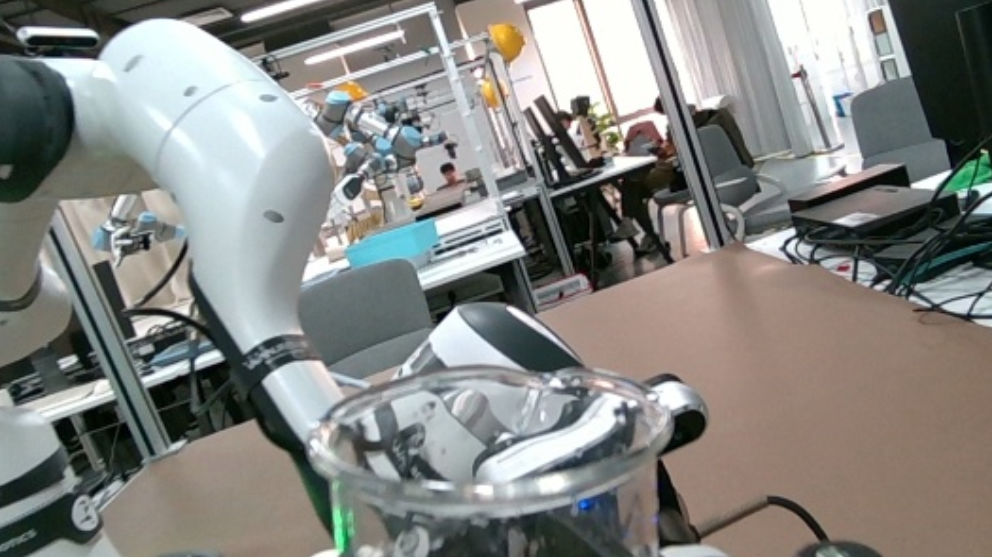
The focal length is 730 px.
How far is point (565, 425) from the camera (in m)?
0.14
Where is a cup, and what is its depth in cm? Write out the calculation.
Pixel: (494, 489)
Edges: (335, 528), (656, 528)
Size in the image = 656 - 335 = 321 px
Physical size ≈ 4.9 cm
Depth = focal length · physical size / size in the image = 730 · 4.9 / 321 = 11.1 cm
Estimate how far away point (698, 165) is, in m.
1.46
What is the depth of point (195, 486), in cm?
111.3
